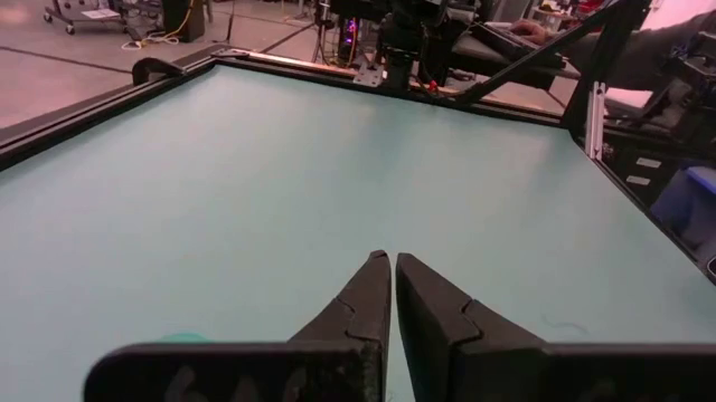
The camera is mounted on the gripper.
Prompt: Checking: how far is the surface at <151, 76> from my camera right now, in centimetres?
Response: 61.9 cm from the camera.

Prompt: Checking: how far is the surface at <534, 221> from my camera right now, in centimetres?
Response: 44.8 cm from the camera.

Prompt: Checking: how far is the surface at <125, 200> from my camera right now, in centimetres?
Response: 36.4 cm from the camera.

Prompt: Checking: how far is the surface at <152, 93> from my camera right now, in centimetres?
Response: 56.7 cm from the camera.

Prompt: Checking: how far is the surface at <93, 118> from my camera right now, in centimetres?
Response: 46.9 cm from the camera.

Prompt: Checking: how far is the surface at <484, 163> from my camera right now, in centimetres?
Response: 54.8 cm from the camera.

